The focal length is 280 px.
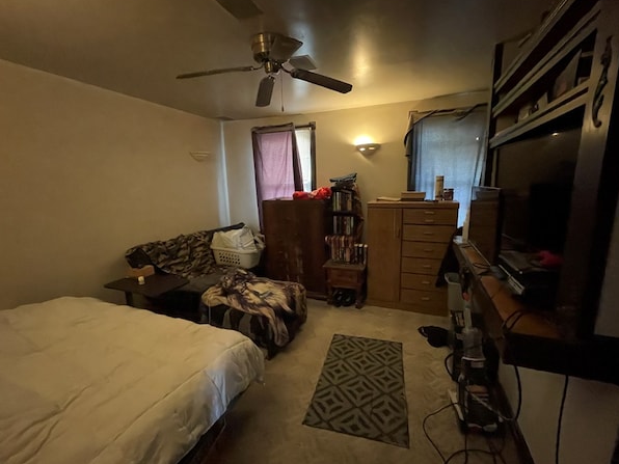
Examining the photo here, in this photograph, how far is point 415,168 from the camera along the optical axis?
328cm

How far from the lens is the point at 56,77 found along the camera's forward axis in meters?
2.39

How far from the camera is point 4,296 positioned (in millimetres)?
2169

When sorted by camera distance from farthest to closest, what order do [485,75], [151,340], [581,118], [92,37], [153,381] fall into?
[485,75], [92,37], [151,340], [153,381], [581,118]

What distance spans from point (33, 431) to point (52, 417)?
6 centimetres

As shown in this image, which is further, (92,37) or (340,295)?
(340,295)

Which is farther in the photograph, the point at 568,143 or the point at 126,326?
the point at 126,326

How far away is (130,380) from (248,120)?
3.61 metres

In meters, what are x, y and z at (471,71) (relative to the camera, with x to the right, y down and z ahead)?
(1.38, -1.37, 2.37)

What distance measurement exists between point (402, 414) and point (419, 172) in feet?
8.25

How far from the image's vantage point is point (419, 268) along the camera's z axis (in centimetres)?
293

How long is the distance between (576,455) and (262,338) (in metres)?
1.87

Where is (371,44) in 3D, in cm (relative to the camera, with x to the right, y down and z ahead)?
(41, -124, 186)

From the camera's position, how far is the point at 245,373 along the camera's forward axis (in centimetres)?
153

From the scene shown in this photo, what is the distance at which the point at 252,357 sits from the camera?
5.29 feet

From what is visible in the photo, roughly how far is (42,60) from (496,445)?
3881mm

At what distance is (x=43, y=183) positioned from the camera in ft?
7.71

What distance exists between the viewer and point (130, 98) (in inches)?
116

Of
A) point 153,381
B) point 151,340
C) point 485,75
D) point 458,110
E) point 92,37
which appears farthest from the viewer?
point 458,110

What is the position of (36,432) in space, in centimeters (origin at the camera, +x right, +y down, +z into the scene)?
(-91, 67, 96)

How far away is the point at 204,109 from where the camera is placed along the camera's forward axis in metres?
3.52

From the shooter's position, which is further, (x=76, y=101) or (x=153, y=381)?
(x=76, y=101)

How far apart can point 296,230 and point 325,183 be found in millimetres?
859
